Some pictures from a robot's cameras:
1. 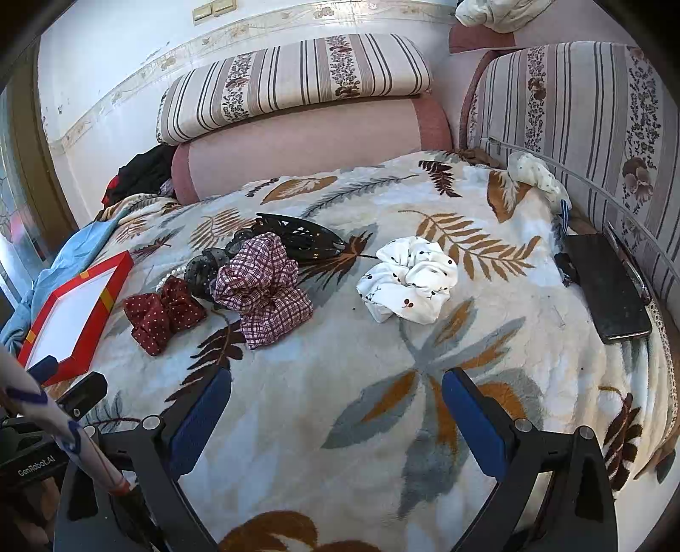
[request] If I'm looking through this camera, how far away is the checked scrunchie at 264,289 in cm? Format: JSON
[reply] {"answer_cm": 19.5}
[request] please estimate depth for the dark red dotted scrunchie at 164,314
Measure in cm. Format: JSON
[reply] {"answer_cm": 20.6}
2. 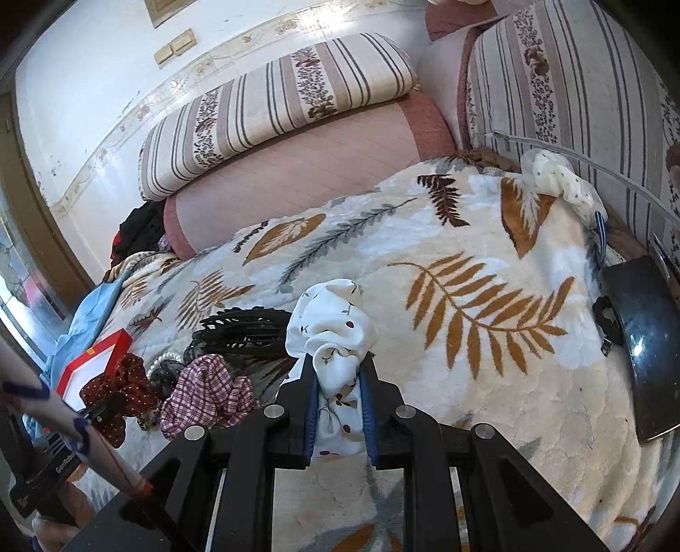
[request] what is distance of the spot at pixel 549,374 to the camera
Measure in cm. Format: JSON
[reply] {"answer_cm": 12.7}
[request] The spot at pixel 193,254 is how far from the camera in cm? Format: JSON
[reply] {"answer_cm": 63.8}
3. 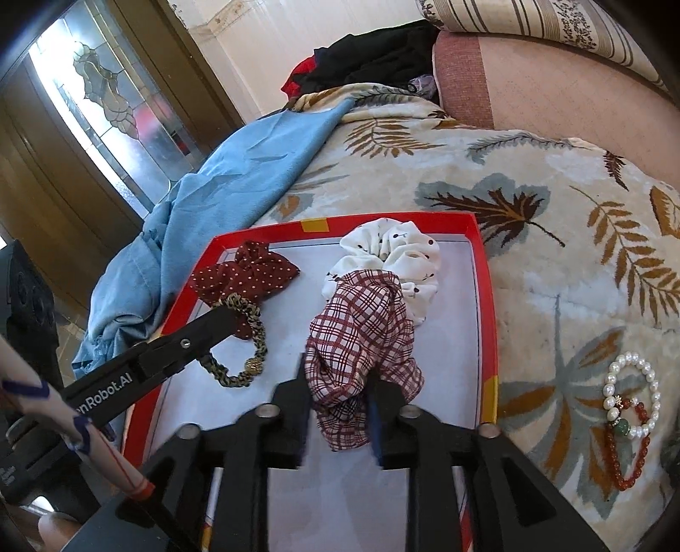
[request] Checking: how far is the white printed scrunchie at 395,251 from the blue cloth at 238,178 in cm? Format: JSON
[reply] {"answer_cm": 36.5}
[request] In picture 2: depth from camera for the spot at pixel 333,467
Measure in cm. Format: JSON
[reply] {"answer_cm": 14.1}
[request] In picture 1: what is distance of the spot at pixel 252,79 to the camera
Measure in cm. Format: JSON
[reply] {"answer_cm": 46.7}
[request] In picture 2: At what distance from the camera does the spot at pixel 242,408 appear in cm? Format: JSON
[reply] {"answer_cm": 17.0}
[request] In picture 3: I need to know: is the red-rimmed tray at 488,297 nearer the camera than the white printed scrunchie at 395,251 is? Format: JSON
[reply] {"answer": true}
